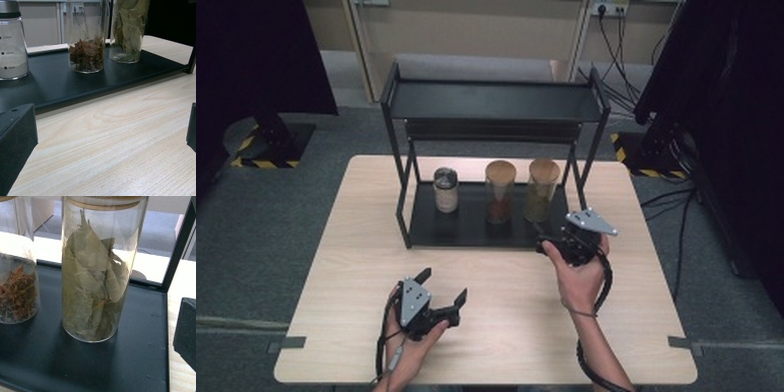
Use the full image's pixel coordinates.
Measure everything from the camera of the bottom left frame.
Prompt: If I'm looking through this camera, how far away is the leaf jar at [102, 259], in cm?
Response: about 17.7 cm

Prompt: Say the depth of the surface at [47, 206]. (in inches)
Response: about 75.7 in

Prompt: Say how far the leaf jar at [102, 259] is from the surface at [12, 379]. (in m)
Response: about 0.136 m

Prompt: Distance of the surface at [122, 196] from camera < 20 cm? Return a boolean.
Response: true

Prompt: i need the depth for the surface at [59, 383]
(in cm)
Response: about 20.3 cm

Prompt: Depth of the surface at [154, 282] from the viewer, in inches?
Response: about 12.8 in

